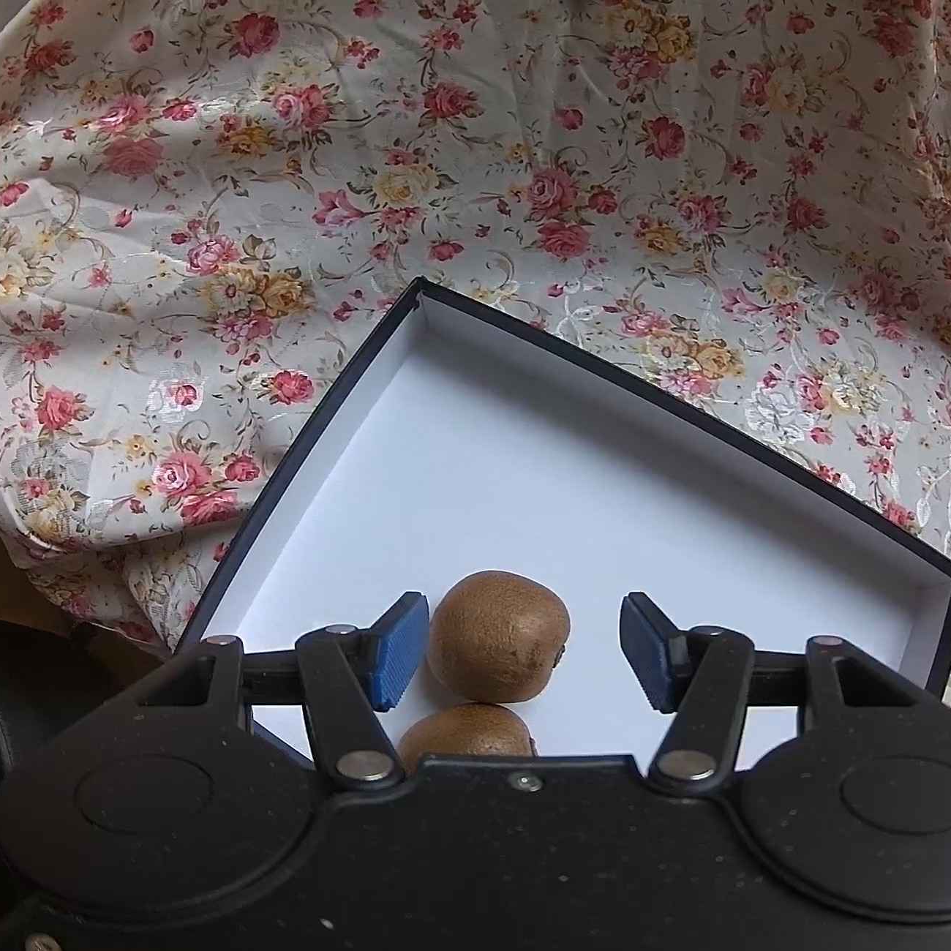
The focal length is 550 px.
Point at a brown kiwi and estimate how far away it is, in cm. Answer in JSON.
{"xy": [500, 628], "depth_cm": 19.1}
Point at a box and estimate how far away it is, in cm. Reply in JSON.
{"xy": [472, 440], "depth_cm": 25.8}
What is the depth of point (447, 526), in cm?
24.5
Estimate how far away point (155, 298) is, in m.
0.208
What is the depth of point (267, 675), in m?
0.086
